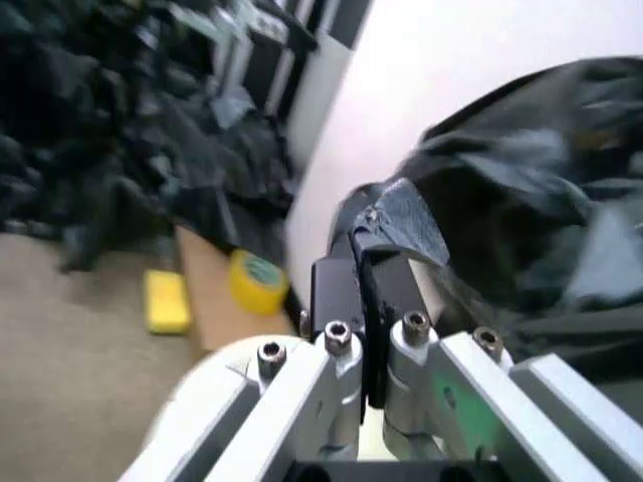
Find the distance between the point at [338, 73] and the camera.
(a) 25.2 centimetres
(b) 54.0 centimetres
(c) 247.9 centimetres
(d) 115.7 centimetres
(d) 115.7 centimetres
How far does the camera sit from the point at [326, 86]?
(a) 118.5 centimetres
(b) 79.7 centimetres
(a) 118.5 centimetres
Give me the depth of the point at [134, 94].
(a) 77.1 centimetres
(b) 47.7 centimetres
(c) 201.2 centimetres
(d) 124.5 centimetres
(a) 77.1 centimetres
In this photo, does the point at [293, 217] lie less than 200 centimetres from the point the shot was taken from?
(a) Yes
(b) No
(a) Yes
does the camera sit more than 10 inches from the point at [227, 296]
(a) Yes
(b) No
(a) Yes
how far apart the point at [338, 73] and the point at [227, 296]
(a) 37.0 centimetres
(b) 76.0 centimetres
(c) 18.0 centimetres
(b) 76.0 centimetres
